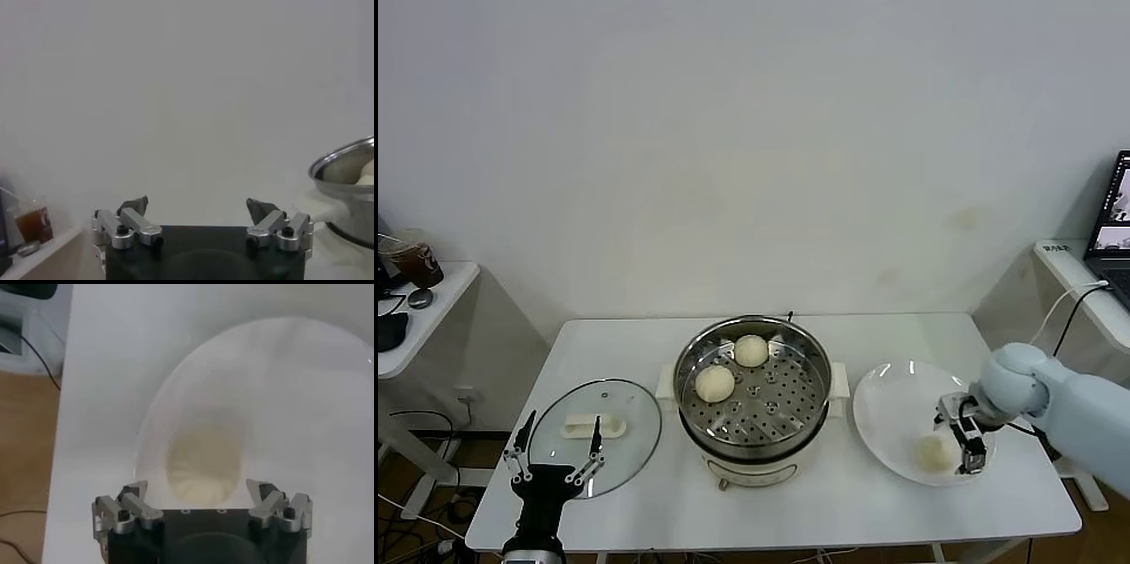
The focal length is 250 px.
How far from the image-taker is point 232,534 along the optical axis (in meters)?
0.138

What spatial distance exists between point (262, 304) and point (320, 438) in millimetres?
162

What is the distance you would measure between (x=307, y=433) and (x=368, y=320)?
14.5 centimetres

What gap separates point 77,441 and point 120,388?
73 mm

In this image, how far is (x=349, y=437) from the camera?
28.2cm

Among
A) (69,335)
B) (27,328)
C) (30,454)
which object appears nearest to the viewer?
(69,335)

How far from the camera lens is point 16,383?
0.924 metres

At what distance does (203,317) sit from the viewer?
10.49 inches

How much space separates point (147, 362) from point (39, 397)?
842 millimetres

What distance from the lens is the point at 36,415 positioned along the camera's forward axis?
3.079 feet

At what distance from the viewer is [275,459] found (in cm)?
28.0

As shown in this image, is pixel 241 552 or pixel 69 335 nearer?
pixel 241 552

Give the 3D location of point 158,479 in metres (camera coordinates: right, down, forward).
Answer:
(-0.029, 0.058, 0.260)

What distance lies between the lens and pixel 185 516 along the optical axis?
157mm

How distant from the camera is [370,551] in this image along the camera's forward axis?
0.284 metres

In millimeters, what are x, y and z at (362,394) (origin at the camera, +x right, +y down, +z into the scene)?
(189, -32, 270)

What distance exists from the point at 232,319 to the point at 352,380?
14.4cm

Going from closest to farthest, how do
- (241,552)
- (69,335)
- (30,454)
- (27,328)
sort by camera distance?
(241,552) → (69,335) → (27,328) → (30,454)

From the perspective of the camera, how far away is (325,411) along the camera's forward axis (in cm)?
27.9

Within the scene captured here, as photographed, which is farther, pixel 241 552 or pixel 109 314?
pixel 109 314

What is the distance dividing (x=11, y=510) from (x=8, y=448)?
0.798ft

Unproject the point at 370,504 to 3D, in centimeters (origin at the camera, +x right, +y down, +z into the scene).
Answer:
(21.2, 9.3, 28.6)

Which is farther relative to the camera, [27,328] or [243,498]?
[27,328]
